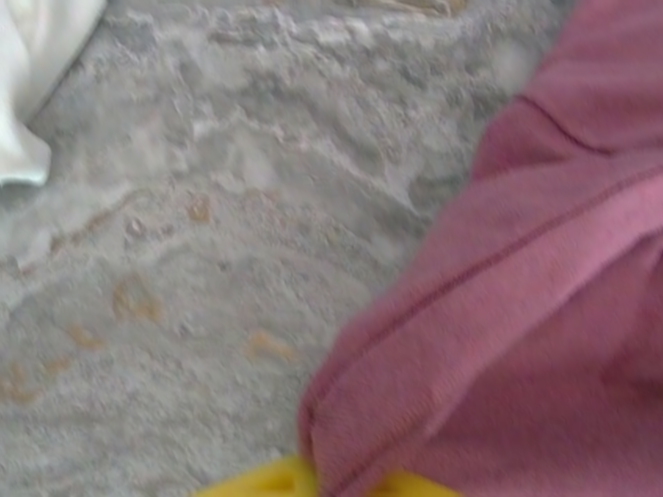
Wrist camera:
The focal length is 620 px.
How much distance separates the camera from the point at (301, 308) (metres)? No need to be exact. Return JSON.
{"estimate_m": 0.18}

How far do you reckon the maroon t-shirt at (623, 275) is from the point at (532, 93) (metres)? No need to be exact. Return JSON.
{"estimate_m": 0.06}

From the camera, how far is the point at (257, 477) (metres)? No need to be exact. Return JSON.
{"estimate_m": 0.08}

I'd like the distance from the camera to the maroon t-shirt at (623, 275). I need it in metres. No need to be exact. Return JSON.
{"estimate_m": 0.17}

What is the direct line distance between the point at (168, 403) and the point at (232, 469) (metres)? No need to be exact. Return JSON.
{"estimate_m": 0.03}

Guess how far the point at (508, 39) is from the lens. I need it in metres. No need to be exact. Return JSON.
{"estimate_m": 0.20}

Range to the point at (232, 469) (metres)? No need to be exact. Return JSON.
{"estimate_m": 0.17}

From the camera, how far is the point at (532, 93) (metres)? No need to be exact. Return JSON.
{"estimate_m": 0.18}

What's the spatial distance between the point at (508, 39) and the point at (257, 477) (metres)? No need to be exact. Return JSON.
{"estimate_m": 0.17}

